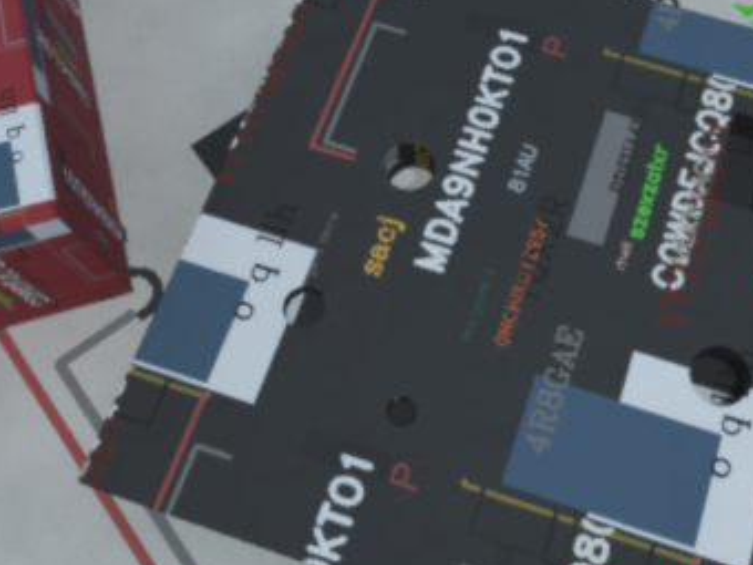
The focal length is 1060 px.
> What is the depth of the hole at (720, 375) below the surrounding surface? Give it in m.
0.011 metres
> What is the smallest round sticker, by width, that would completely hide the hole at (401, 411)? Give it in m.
0.007 metres
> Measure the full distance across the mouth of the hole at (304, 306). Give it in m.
0.010 metres
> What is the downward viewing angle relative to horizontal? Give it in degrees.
72 degrees
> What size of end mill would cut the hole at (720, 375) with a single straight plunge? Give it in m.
0.014 metres
